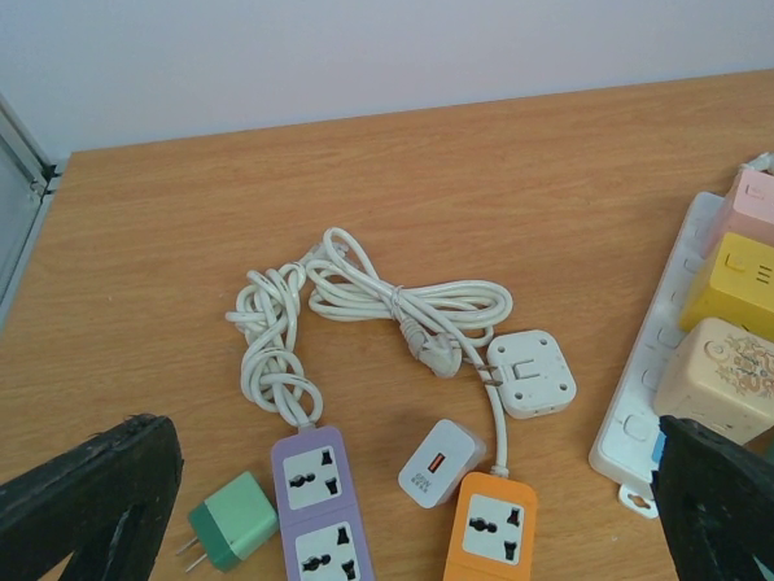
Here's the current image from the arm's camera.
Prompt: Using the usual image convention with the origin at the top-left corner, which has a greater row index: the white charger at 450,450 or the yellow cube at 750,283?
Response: The white charger

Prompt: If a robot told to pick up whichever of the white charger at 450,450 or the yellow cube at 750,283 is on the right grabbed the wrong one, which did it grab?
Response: The white charger

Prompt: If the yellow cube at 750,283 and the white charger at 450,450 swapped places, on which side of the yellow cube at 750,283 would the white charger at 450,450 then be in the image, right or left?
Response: Right

